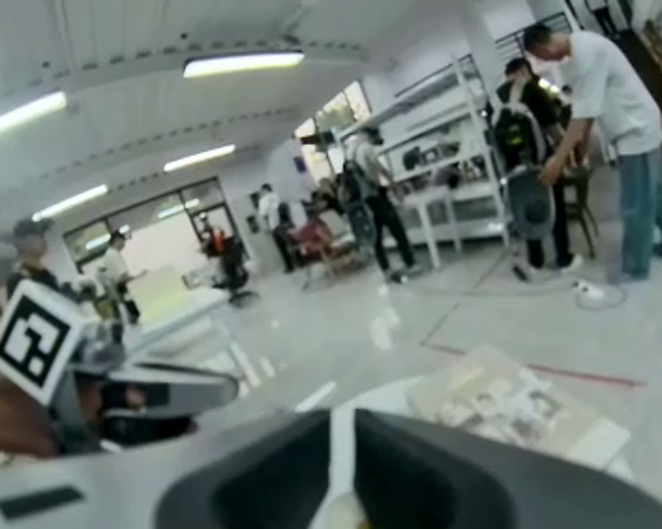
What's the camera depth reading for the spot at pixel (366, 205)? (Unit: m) 2.7
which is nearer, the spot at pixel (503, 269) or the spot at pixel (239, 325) spot at pixel (503, 269)
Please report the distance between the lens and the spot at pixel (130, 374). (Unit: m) 0.2
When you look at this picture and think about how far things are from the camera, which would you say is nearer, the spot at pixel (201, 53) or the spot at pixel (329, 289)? spot at pixel (201, 53)
